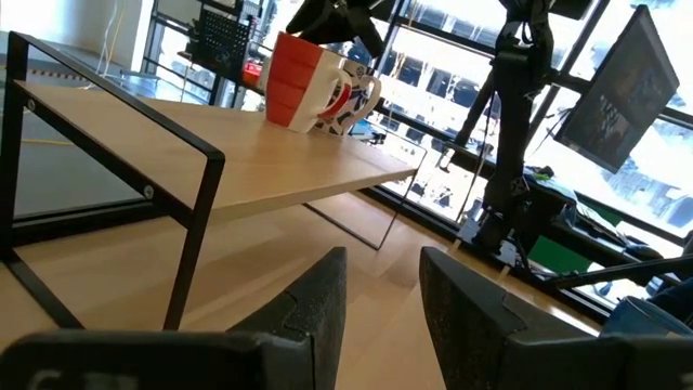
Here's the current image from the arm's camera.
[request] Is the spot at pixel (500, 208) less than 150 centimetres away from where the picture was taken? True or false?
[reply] true
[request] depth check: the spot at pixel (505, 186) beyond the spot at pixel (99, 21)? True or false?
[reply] false
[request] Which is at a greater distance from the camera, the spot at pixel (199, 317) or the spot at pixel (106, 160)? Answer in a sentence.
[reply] My answer is the spot at pixel (199, 317).
